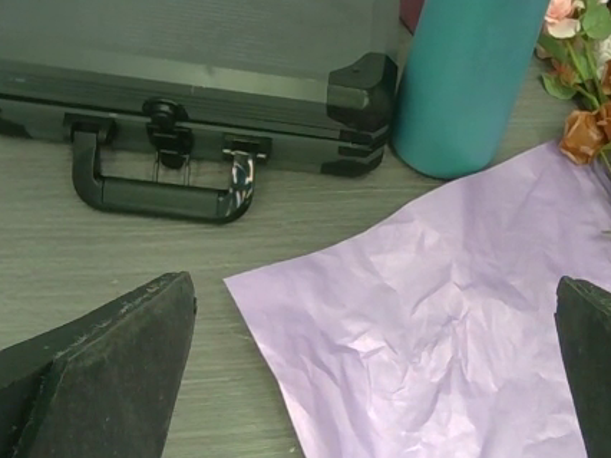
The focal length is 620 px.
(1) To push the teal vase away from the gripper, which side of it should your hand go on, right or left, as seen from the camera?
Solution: Left.
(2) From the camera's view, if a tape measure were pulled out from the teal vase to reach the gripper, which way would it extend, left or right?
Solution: Left.
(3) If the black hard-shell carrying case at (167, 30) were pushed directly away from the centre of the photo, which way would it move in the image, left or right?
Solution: Left.
